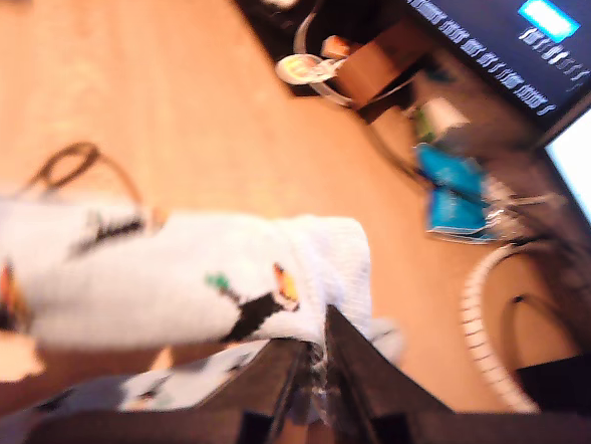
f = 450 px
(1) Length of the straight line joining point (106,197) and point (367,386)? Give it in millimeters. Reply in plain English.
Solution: The vector from point (106,197) to point (367,386) has a length of 369 millimeters.
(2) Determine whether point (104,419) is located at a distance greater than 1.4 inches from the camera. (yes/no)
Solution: yes
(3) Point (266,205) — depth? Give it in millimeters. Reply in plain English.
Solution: The camera is separated from point (266,205) by 447 millimeters.
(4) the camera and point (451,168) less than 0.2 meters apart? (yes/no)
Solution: no
